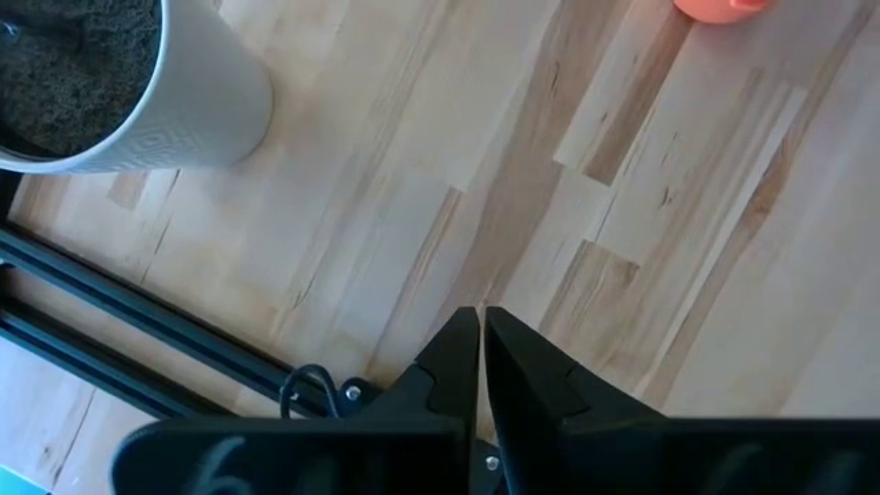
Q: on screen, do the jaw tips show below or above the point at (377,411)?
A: In the image, the jaw tips are above the point at (377,411).
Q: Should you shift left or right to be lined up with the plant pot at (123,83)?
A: The plant pot at (123,83)? left.
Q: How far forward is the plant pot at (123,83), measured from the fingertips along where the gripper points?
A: Approximately 5.1 in.
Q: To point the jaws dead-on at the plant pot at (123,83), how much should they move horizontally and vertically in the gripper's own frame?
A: It's 6.5 in to the left and 2.3 in up in the gripper's frame.
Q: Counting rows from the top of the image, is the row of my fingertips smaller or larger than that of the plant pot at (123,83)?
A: The row number is larger for the fingertips.
